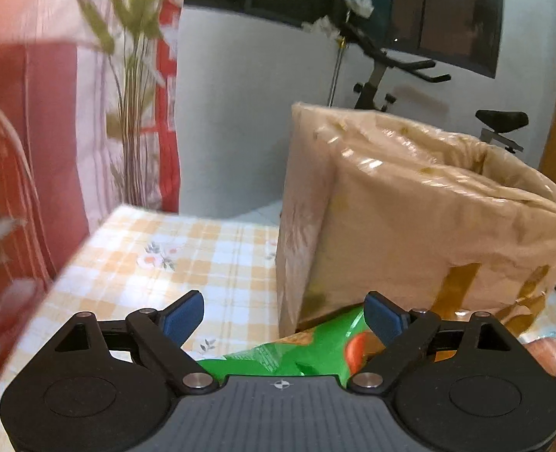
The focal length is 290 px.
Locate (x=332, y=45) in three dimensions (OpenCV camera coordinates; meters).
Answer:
(0.312, -1.037, 1.412)

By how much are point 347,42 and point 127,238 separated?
5.225 ft

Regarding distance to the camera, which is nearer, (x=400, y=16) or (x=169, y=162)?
(x=169, y=162)

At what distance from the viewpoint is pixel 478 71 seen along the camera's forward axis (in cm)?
100.1

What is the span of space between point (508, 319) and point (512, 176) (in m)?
0.187

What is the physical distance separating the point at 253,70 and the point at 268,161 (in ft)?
1.587

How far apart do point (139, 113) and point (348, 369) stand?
1.956ft

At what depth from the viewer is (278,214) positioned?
1.571 meters

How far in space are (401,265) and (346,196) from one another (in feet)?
0.207

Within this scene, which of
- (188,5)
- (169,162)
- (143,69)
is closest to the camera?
(143,69)

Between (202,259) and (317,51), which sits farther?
(317,51)

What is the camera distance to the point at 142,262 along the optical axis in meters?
0.365

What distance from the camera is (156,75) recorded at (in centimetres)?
55.0

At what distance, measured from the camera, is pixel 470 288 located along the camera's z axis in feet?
0.597

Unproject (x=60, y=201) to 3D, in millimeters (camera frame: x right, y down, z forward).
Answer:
(-328, -37, 343)

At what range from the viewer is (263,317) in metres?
0.317

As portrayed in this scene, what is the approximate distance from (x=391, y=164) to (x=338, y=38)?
164.0cm

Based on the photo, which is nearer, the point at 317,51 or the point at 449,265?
the point at 449,265

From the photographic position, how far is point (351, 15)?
53.38 inches

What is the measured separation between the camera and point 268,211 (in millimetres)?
1589

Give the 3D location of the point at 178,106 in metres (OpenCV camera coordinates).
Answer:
(-0.371, -0.445, 0.967)

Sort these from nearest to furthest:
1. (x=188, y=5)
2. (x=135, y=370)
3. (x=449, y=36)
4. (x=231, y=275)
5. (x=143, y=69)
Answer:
1. (x=135, y=370)
2. (x=231, y=275)
3. (x=143, y=69)
4. (x=188, y=5)
5. (x=449, y=36)

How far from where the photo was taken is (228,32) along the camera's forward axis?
3.166 ft
